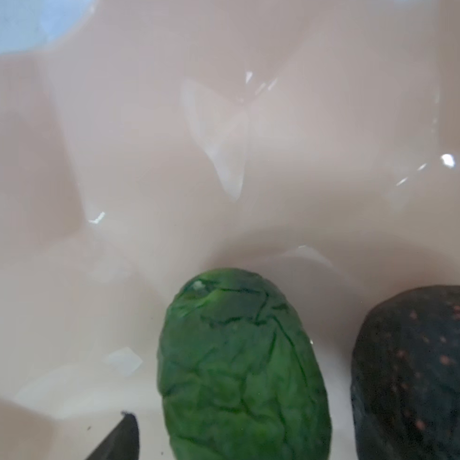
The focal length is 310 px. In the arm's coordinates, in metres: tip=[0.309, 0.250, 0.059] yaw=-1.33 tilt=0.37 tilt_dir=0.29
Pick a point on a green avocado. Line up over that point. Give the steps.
Green avocado: at (243, 390)
Where the gripper would land: (246, 434)
Offset right in the image ≈ -0.001 m
Offset up in the image ≈ 0.012 m
Image right, in the arm's axes = (cos(yaw), sin(yaw)) = (cos(-1.33), sin(-1.33)) = (0.238, -0.971)
Image up, in the arm's axes = (-sin(yaw), cos(yaw)) = (0.971, 0.238)
Move = offset right × image right + offset up × image up = -0.001 × (0.238, -0.971) + 0.012 × (0.971, 0.238) = (0.011, 0.004) m
Goal = tip + move = (0.309, 0.250) + (0.011, 0.004) = (0.320, 0.254) m
Distance to move = √(0.011² + 0.004²) = 0.012 m
Lined up before moving (within 0.02 m)? 0.012 < 0.02, so yes
